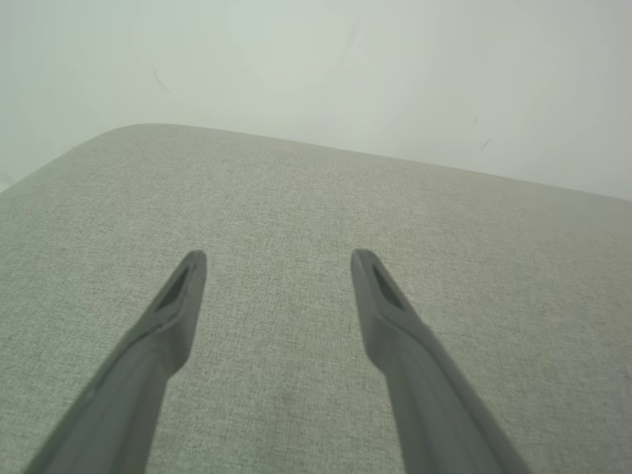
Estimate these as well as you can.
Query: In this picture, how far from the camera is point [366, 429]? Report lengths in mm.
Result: 184 millimetres
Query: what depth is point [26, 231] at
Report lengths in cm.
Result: 25.4 centimetres
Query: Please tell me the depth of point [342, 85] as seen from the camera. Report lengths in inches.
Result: 24.3 inches
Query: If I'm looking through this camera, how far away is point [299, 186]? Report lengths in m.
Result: 0.355 metres
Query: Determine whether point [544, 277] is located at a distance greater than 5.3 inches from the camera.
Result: yes
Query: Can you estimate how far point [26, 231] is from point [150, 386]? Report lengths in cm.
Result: 27.0 centimetres
